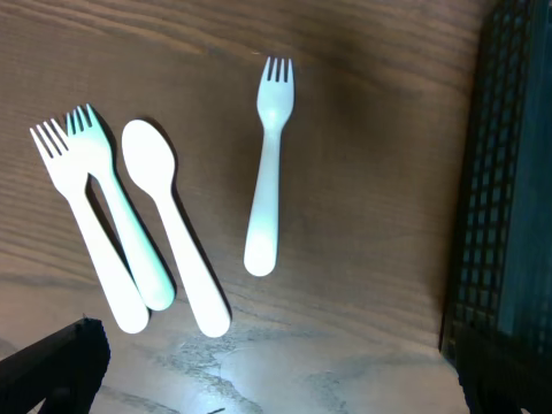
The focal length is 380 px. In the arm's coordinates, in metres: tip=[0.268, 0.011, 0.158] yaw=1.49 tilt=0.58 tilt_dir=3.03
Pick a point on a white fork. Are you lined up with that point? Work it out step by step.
White fork: pixel (276, 92)
Spot straight below the gripper: (267, 285)
Error right in the picture: about 0.004 m
Error up in the picture: about 0.137 m
Picture right, in the arm's axes = (cos(yaw), sin(yaw)) = (cos(1.49), sin(1.49)) = (0.081, 0.997)
Picture up, in the arm's axes = (-sin(yaw), cos(yaw)) = (-0.997, 0.081)
Move = error right * picture right + error up * picture up = 0.004 * (0.081, 0.997) + 0.137 * (-0.997, 0.081) = (-0.136, 0.015) m
New position = tip + move = (0.268, 0.011) + (-0.136, 0.015) = (0.132, 0.026) m
Distance to move = sqrt((-0.136)^2 + 0.015^2) = 0.137 m
Lined up (within 0.02 m)? 0.137 >= 0.02, so no
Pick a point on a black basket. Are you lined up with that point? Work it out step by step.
Black basket: pixel (544, 280)
Spot straight below the gripper: (267, 285)
Error right in the picture: about 0.196 m
Error up in the picture: about 0.006 m
Picture right, in the arm's axes = (cos(yaw), sin(yaw)) = (cos(1.49), sin(1.49)) = (0.081, 0.997)
Picture up, in the arm's axes = (-sin(yaw), cos(yaw)) = (-0.997, 0.081)
Move = error right * picture right + error up * picture up = 0.196 * (0.081, 0.997) + 0.006 * (-0.997, 0.081) = (0.010, 0.196) m
New position = tip + move = (0.268, 0.011) + (0.010, 0.196) = (0.278, 0.207) m
Distance to move = sqrt(0.010^2 + 0.196^2) = 0.196 m
Lined up (within 0.02 m)? 0.196 >= 0.02, so no
